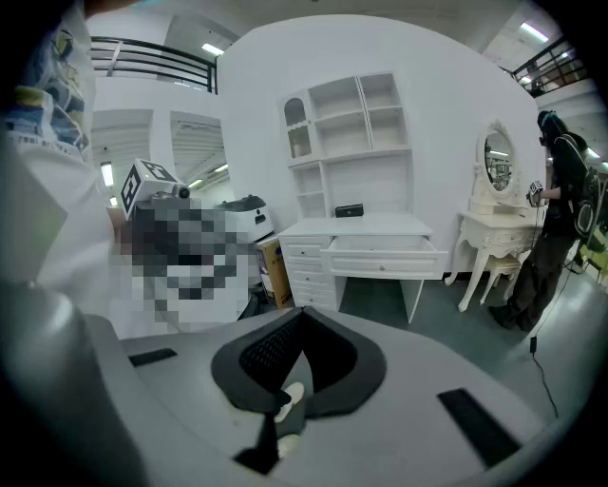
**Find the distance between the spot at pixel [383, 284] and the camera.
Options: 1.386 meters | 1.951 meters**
1.386 meters

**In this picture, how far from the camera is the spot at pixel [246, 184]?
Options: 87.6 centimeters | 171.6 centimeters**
171.6 centimeters

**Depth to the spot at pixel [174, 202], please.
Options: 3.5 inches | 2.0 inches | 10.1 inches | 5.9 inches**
5.9 inches

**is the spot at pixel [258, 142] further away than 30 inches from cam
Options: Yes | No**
Yes

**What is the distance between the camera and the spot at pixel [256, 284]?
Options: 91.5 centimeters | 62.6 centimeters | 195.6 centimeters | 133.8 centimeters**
133.8 centimeters

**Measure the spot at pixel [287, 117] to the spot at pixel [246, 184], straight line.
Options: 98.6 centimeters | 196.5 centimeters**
98.6 centimeters

